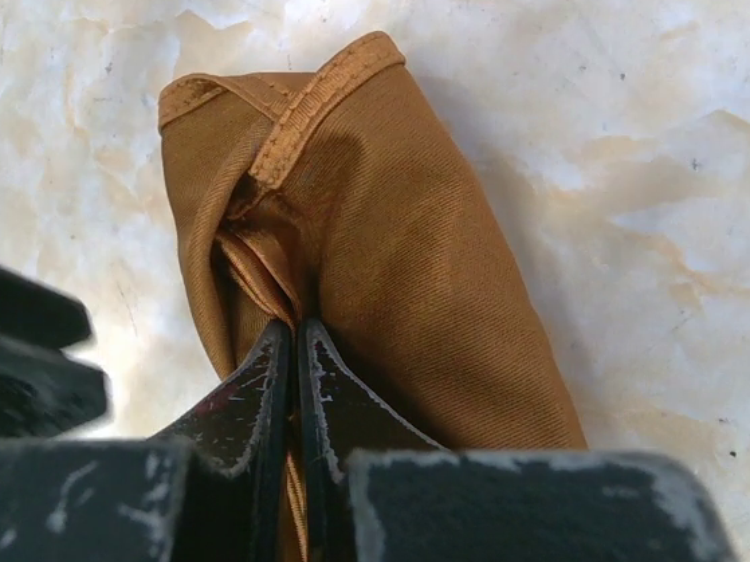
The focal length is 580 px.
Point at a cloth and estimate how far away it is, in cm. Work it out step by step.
Position in the image: (334, 217)
Opposite edges: (198, 332), (494, 220)
Size in the image = √((494 − 198)² + (332 − 220)²) = 316 px
Physical size ≈ 7.4 cm
Depth = focal length × physical size ÷ size in the image = 580 × 7.4 ÷ 316 = 13.6 cm
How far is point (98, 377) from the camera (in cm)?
12.2
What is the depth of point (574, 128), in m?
0.125
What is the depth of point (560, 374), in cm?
11.6
